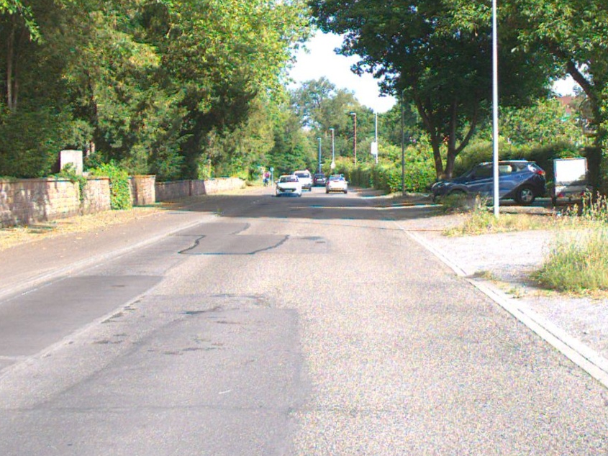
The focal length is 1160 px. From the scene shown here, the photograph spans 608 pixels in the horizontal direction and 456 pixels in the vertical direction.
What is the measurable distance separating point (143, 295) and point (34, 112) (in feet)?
71.4

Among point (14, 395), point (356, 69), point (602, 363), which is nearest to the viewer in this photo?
point (14, 395)

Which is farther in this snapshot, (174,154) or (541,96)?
(174,154)

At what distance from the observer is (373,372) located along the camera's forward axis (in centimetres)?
892

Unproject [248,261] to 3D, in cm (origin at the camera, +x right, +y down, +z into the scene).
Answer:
(-94, 54, 1994)

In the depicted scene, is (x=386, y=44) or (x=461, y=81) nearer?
(x=386, y=44)

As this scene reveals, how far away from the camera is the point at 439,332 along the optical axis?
36.4ft

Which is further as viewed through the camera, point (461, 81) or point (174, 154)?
point (174, 154)

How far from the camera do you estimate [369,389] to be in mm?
8205

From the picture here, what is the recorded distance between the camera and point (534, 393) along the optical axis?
317 inches

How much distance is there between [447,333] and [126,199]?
39.5m

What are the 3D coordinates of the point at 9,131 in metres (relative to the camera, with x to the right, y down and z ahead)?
(-8.56, -2.68, 34.25)

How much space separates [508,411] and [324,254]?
14300 mm

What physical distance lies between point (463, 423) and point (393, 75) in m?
55.3

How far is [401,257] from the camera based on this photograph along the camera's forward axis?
68.1 feet

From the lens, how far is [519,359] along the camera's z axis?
9615 mm

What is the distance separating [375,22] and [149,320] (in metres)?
35.6

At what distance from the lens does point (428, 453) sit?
6401mm

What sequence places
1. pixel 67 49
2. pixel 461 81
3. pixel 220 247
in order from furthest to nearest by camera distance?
pixel 461 81
pixel 67 49
pixel 220 247

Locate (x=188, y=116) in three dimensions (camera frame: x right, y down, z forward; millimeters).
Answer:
(-6707, -6169, 67789)

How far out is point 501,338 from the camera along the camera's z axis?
10.8 meters

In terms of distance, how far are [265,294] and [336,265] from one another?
4467 mm

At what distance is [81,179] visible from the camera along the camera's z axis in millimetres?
42133
